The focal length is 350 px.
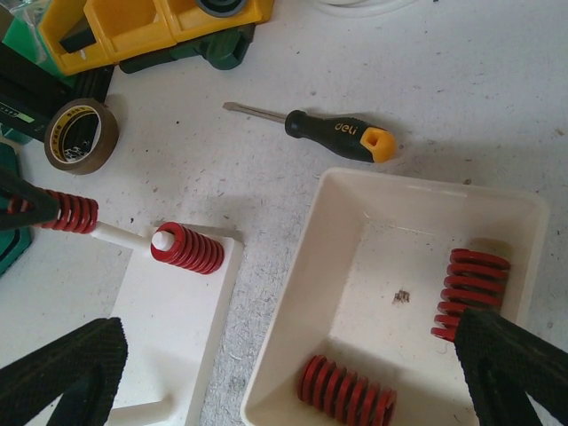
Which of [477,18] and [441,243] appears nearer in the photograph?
[441,243]

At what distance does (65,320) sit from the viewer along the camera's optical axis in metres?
0.363

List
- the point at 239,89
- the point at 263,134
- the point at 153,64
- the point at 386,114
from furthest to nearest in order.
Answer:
the point at 153,64, the point at 239,89, the point at 263,134, the point at 386,114

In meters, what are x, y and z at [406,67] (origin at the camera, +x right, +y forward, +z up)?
(0.101, 0.274, 0.115)

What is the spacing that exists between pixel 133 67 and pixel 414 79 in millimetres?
376

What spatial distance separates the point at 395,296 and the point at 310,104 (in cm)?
18.3

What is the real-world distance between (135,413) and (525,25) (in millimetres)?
382

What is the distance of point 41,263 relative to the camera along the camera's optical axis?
425mm

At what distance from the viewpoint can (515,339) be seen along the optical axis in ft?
0.235

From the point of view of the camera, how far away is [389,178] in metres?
0.179

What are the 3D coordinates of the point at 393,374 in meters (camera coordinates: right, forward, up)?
(0.068, 0.207, -0.098)

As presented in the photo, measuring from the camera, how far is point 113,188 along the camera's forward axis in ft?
1.347

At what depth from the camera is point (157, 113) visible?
0.421 m

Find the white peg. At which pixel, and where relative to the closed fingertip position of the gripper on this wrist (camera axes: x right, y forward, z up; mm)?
(114, 234), offset (-142, 194, 13)

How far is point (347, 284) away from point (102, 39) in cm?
44.2

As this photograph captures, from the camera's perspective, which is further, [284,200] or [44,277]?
[44,277]

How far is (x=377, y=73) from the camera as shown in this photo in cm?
28.7

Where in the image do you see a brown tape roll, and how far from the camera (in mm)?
(82, 135), 462 mm

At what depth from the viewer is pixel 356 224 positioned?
23.6 cm
